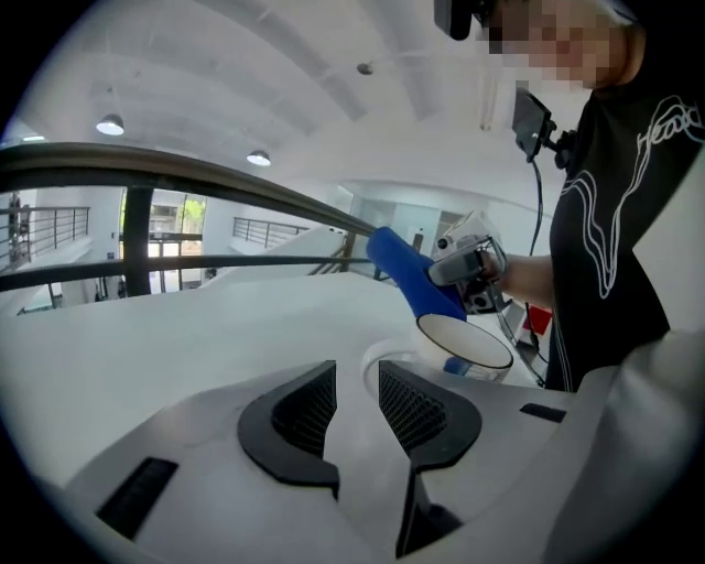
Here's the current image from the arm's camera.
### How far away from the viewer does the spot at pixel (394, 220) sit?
~4.986 meters

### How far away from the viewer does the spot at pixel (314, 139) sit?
~3.592 meters

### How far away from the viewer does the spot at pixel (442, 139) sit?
~2.454 meters

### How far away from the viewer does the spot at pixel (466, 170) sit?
~2.394 meters

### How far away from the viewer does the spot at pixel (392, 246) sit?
~0.167 meters

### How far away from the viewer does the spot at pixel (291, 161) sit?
~4.025 meters

